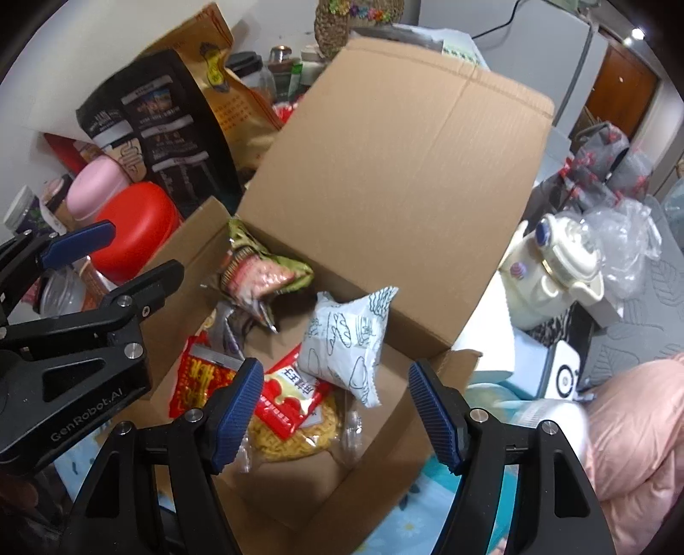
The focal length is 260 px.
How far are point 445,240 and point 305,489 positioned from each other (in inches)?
10.31

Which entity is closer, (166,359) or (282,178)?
(282,178)

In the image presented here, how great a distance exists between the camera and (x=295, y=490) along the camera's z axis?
0.206m

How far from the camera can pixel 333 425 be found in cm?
21.4

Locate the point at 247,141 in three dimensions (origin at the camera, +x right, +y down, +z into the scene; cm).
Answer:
(-10.2, -17.1, 25.3)

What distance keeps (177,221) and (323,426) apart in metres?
0.230

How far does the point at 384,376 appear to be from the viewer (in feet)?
0.840

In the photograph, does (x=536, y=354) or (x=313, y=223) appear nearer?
(x=313, y=223)

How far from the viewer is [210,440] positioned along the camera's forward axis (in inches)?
2.53

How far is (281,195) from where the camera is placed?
0.220m

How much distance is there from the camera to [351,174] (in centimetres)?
19.8

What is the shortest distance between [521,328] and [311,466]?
285mm

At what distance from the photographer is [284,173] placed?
0.713 ft

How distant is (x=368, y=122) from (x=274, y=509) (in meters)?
0.382

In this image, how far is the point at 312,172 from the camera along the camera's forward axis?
209 millimetres

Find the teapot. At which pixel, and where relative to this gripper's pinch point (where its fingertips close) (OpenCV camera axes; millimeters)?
[556,265], offset (202, -61, 51)

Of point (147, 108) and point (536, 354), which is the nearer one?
point (147, 108)

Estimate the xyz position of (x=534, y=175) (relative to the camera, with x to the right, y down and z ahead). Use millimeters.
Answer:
(156, -92, 149)
